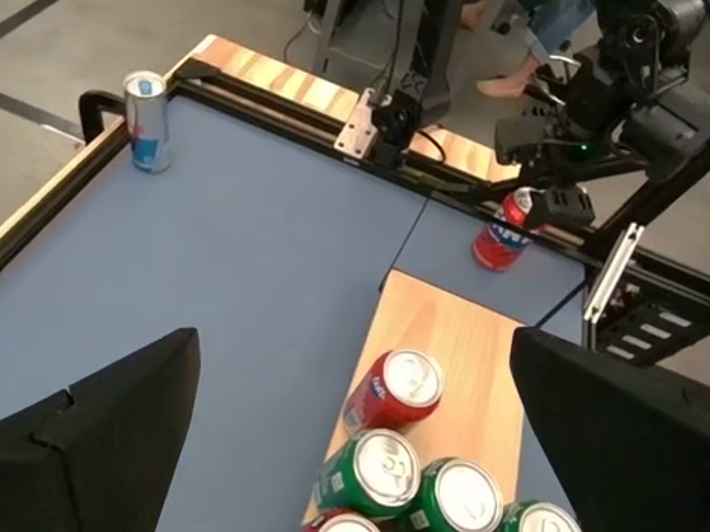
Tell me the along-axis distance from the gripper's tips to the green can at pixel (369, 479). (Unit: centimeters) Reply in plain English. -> The axial distance from the jaws to the green can at pixel (369, 479) is 18.7 centimeters.
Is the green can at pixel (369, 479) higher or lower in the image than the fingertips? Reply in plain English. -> The green can at pixel (369, 479) is lower in the image.
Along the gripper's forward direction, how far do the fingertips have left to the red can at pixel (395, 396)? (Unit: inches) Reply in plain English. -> The remaining forward travel before the fingers are even with the red can at pixel (395, 396) is 9.8 inches.
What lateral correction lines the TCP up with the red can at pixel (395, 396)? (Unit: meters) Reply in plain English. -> For the fingers to line up with the red can at pixel (395, 396), the hand should shift 0.059 meters right.
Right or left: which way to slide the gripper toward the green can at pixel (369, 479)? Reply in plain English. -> To center on the green can at pixel (369, 479), the arm must translate right.
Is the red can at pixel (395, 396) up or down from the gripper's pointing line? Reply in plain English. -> For pointing at the red can at pixel (395, 396), the required vertical shift in the gripper's frame is down.
